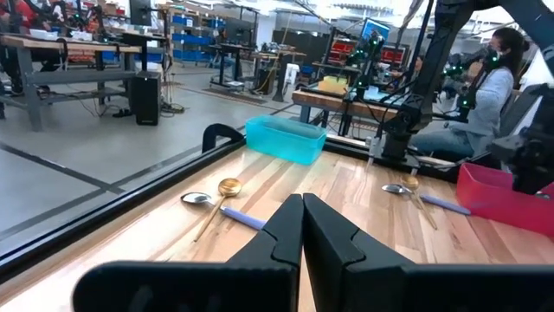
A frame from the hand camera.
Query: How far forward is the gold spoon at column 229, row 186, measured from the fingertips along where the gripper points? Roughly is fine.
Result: Approx. 335 millimeters.
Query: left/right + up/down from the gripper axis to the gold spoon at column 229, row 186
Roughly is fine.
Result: Move 95 millimeters left and 153 millimeters down.
